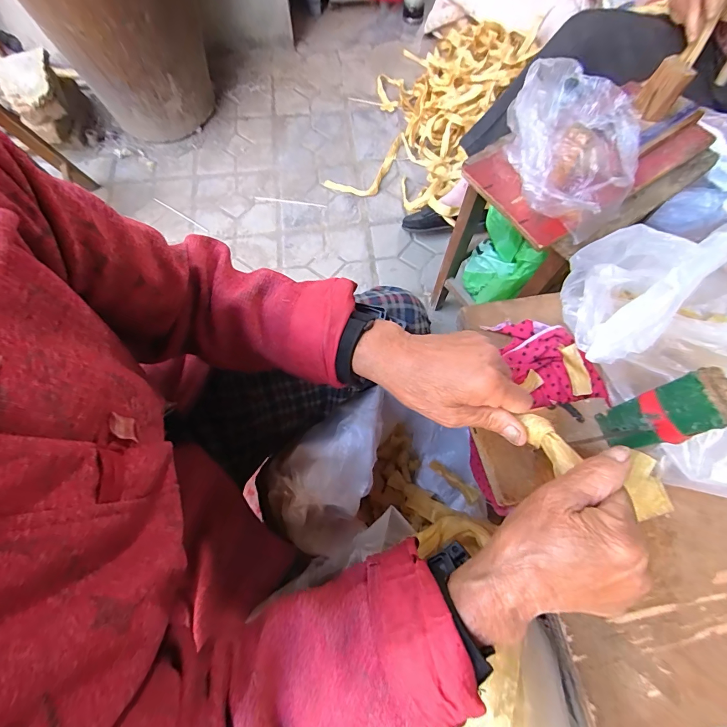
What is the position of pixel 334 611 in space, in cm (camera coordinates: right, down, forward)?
(-1.9, 16.2, 24.0)

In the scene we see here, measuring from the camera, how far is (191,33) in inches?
38.26

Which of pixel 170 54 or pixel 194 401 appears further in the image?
pixel 170 54

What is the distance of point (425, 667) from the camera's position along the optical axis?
21.0cm

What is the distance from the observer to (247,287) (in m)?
0.310

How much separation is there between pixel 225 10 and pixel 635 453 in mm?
1602

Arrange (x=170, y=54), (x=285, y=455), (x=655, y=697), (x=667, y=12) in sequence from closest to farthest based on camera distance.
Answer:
1. (x=655, y=697)
2. (x=285, y=455)
3. (x=667, y=12)
4. (x=170, y=54)

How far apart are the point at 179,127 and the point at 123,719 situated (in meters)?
1.369

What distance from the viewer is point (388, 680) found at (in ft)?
0.699

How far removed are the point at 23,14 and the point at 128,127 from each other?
1.241 ft

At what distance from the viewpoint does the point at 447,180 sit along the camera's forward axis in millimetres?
1051

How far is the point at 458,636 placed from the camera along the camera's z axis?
209mm

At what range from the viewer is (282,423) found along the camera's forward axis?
0.444 m

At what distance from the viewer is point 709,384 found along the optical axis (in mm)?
247

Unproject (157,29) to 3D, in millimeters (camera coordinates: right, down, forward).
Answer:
(-502, -817, 868)

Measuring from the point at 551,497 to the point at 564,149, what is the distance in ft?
1.449

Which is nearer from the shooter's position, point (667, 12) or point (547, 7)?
point (667, 12)

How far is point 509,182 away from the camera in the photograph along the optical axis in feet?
1.699

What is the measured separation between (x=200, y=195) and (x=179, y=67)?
325 mm

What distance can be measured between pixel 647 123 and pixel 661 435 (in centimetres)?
52.1

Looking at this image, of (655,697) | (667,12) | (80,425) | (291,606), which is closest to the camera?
(80,425)

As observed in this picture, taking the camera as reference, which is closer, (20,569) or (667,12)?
(20,569)

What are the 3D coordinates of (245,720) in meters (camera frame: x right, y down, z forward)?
(-0.066, 0.198, 0.206)
